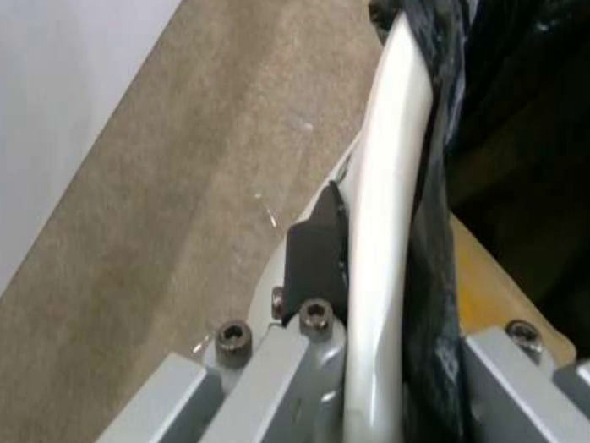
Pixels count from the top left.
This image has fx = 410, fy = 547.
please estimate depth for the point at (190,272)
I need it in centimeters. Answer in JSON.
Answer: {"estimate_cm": 52.3}
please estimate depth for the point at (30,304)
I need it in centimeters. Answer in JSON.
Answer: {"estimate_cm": 45.0}
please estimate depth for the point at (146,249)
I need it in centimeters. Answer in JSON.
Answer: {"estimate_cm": 51.2}
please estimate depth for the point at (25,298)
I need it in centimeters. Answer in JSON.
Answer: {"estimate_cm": 45.0}
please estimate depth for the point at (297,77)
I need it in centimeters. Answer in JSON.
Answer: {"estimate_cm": 68.6}
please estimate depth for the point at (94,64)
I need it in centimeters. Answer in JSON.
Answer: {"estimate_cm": 44.2}
